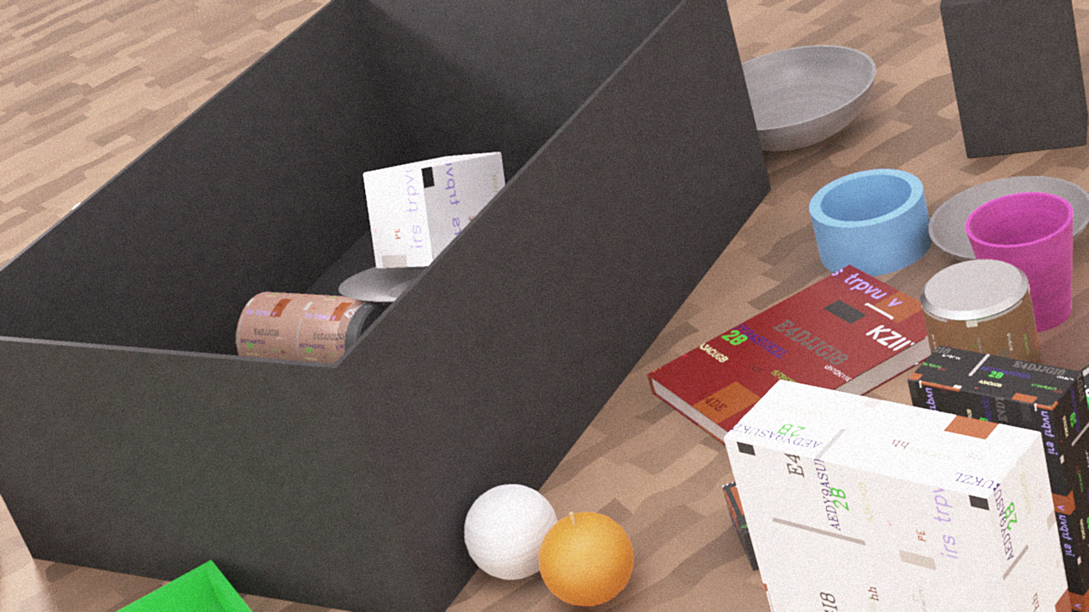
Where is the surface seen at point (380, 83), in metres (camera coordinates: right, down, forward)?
(-0.161, -0.219, 1.938)

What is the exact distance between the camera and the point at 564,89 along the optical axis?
183.4 centimetres

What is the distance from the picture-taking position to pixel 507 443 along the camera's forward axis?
1442 millimetres

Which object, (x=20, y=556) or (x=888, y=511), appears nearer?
(x=888, y=511)

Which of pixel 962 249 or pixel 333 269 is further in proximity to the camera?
pixel 333 269

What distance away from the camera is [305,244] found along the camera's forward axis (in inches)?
72.92

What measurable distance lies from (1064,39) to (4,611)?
0.982 meters

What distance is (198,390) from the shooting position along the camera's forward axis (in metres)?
1.353

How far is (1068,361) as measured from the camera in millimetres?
1441

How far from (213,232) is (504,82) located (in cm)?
31.9

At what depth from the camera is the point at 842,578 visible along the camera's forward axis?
1094 mm

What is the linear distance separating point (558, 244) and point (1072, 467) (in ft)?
1.569

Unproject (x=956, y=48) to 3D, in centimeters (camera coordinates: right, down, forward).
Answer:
(35.2, -22.0, 168.2)

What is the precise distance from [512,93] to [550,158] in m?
0.407

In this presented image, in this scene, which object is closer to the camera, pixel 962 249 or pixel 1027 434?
pixel 1027 434

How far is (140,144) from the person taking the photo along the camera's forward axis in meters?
2.296

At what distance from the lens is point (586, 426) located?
5.036ft
